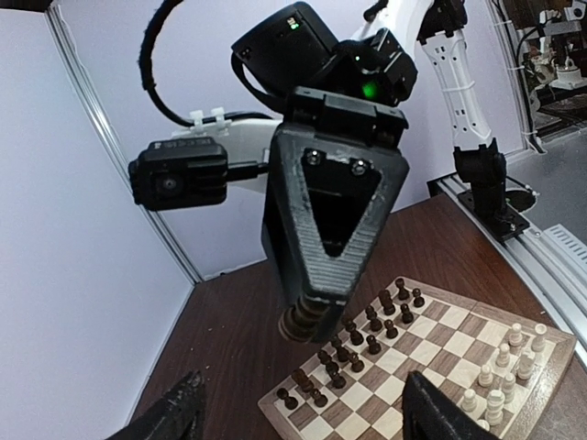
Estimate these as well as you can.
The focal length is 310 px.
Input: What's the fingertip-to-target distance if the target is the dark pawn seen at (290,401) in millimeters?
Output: 290
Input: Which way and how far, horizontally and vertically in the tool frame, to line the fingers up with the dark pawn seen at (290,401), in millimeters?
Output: left: 17, then down: 243
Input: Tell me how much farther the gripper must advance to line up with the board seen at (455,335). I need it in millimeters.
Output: 183
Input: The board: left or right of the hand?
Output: right
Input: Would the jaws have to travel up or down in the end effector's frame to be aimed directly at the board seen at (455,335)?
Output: down
